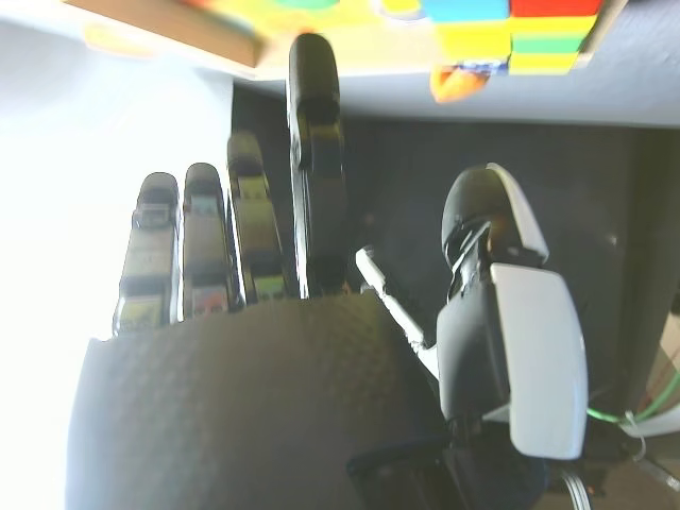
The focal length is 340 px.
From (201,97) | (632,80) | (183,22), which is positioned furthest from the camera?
(201,97)

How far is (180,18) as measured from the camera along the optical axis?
7.67 inches

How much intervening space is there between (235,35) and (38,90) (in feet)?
0.684

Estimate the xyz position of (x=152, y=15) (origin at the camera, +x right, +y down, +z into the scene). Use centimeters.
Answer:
(-10.8, -14.6, 18.1)

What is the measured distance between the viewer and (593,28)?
0.447 ft

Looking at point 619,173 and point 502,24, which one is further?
point 619,173

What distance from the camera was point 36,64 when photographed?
0.922 feet

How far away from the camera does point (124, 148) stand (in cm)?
35.8

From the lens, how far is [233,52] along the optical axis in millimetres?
240

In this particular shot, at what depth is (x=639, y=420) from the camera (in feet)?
1.307

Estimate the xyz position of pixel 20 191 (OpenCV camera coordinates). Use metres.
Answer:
(-0.304, -0.077, 0.301)

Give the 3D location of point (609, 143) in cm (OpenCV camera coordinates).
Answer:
(43.1, -21.0, 52.3)

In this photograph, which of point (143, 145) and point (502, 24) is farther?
point (143, 145)

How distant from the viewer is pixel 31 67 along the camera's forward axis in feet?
0.915

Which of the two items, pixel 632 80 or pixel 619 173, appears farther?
pixel 619 173

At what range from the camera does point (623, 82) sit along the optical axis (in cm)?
30.4

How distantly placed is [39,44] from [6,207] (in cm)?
15.1

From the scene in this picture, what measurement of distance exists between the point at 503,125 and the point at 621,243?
0.944 feet

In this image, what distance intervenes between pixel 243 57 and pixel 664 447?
604mm

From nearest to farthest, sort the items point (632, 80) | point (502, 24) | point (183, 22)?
1. point (502, 24)
2. point (183, 22)
3. point (632, 80)

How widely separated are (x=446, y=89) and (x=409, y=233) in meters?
0.388

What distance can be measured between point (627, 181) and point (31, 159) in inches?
31.31

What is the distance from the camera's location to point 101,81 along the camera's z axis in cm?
32.3
